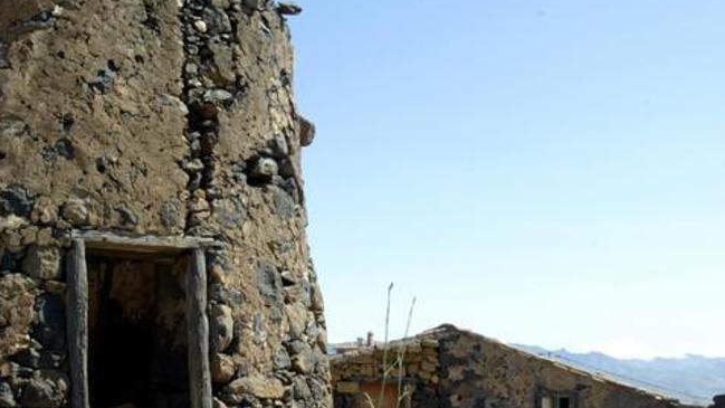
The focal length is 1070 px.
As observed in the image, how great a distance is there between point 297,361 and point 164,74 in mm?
2311

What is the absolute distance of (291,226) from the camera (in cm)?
825

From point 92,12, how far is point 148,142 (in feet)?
3.09

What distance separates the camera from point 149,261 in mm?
8121

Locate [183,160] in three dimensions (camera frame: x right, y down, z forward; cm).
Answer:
(-124, -30, 733)

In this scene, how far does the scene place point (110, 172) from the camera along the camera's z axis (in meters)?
6.88

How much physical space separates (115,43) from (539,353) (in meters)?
10.4

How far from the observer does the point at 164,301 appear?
7870 mm

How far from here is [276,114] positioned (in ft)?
27.3

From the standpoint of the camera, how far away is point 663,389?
1742cm

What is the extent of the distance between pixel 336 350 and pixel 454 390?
8.53 feet

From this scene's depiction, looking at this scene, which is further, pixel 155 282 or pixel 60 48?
pixel 155 282

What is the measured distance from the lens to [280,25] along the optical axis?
8.74 m

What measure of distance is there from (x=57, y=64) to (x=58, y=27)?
26cm

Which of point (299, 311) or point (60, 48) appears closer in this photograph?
point (60, 48)

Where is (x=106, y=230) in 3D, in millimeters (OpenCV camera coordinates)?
(-1647, 172, 6782)

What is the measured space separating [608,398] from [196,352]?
10.0 meters

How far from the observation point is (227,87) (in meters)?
7.82

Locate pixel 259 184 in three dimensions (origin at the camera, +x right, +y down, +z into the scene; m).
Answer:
(-0.77, -0.14, 7.97)

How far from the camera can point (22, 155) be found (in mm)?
6545

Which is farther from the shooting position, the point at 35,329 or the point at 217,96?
the point at 217,96
